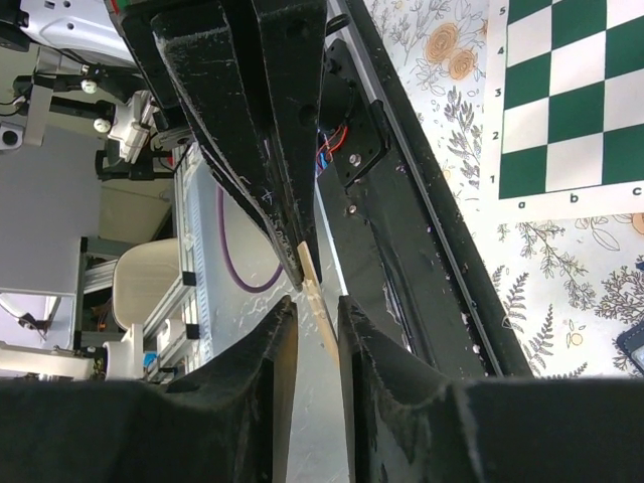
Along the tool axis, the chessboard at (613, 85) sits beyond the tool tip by 18.7 cm.
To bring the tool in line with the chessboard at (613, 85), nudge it right.
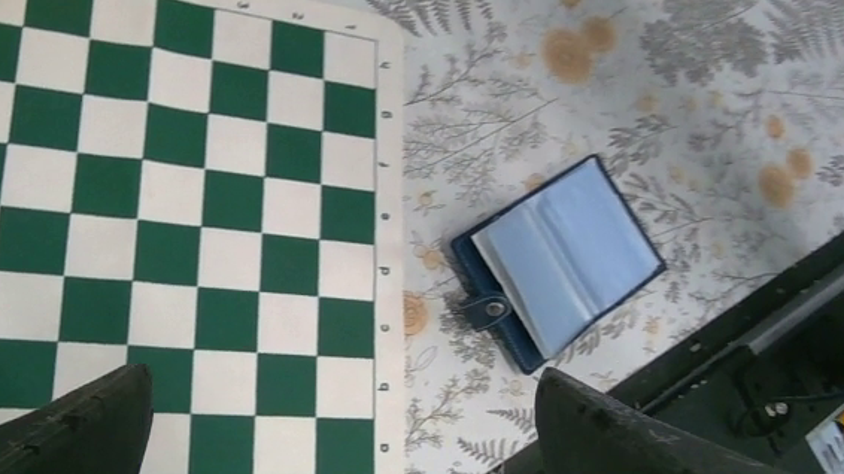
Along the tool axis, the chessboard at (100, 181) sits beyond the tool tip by 21.0 cm.
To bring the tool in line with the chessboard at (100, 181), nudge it left.
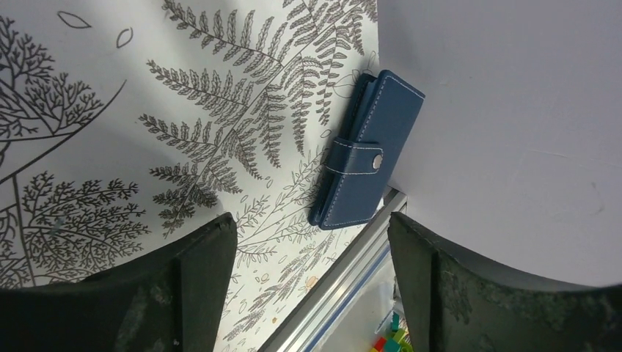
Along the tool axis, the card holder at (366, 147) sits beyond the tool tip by 5.9 cm.
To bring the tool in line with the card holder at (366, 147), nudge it right.
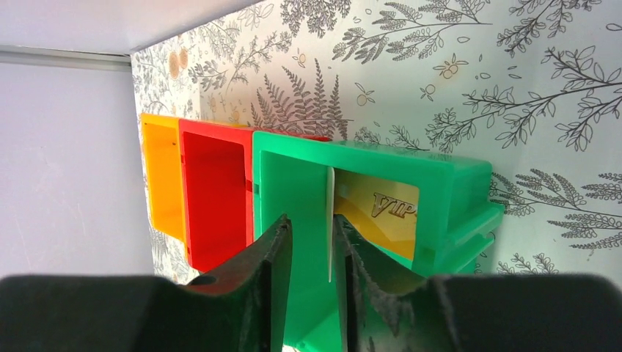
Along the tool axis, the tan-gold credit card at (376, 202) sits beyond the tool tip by 2.9 cm.
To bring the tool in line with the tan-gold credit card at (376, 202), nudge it right.
